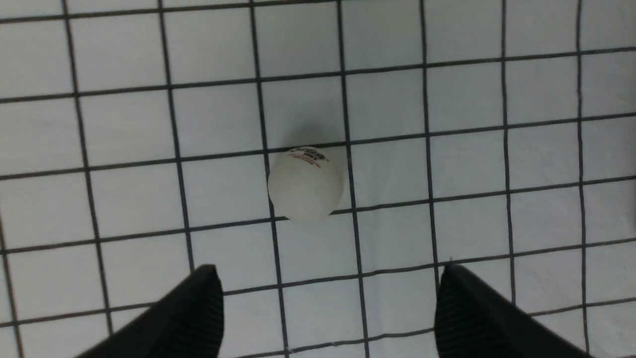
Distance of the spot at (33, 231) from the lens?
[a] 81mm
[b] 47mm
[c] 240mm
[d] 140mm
[c] 240mm
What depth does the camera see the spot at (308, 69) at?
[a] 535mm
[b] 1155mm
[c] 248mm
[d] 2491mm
[c] 248mm
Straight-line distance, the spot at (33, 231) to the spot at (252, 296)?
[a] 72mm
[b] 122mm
[b] 122mm
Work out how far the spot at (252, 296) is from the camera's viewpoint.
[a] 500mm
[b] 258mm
[b] 258mm
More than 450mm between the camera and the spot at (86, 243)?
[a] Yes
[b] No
[b] No
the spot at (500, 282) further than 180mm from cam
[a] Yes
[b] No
[a] Yes
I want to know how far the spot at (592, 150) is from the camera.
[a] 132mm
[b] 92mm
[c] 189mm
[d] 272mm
[d] 272mm
